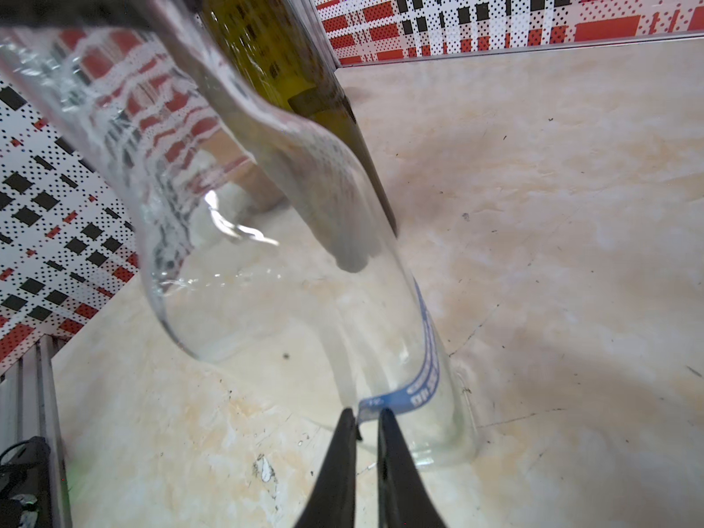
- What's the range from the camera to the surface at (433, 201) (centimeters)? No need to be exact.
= 32
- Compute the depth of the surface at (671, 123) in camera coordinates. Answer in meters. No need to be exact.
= 0.26
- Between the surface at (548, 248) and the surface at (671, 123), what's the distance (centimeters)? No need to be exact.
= 16
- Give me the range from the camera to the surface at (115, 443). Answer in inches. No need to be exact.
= 13
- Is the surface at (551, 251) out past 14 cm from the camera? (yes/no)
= yes
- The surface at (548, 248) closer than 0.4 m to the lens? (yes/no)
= yes
